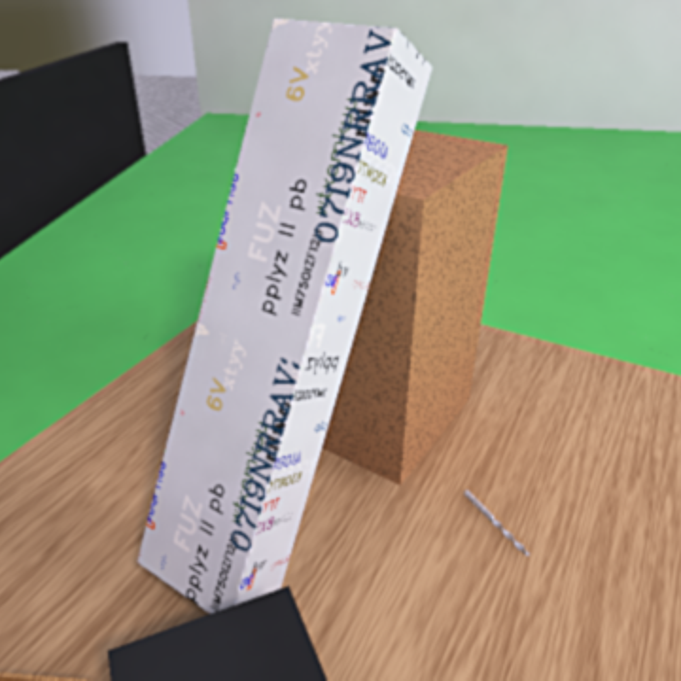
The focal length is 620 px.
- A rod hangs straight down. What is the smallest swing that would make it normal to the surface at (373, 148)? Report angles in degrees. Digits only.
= 89
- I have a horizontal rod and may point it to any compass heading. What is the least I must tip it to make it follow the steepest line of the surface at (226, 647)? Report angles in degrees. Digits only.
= 0
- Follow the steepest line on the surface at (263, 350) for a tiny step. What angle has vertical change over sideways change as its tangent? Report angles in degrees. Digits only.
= 61
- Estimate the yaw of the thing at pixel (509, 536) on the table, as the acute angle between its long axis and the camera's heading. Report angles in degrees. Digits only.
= 31
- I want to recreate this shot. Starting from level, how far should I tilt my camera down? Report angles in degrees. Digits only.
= 33
